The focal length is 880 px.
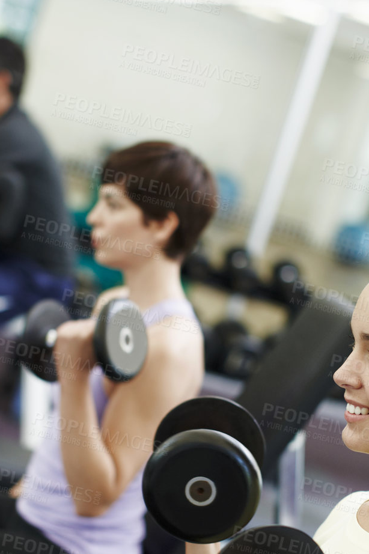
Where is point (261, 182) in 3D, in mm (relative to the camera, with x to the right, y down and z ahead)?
(496, -603, 5756)

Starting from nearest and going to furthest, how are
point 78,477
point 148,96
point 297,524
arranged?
point 78,477
point 297,524
point 148,96

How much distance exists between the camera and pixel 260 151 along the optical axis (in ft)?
18.8

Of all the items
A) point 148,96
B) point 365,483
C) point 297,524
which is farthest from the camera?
point 148,96

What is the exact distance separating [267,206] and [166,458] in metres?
4.32

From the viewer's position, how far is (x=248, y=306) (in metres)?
6.42

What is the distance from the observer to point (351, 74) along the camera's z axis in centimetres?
570

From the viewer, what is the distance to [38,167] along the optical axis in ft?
10.9

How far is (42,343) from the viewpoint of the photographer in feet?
5.49

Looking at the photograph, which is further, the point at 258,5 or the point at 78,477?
the point at 258,5

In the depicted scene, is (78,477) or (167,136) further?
(167,136)

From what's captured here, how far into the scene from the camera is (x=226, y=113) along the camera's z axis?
18.4 ft

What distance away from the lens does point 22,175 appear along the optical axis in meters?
3.30

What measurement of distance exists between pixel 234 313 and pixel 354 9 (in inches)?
80.0

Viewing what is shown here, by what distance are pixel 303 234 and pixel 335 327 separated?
4.33m

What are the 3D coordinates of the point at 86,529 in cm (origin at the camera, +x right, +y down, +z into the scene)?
(-18, 47, 160)

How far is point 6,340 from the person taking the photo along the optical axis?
4.96 m

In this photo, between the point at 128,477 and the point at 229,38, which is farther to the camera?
the point at 229,38

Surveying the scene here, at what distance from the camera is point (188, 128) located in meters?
5.67

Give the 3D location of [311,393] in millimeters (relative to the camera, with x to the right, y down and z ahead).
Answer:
(237, 218, 1634)

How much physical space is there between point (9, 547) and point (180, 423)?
592 mm

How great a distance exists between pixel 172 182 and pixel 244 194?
13.3ft

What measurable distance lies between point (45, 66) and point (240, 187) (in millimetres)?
1410
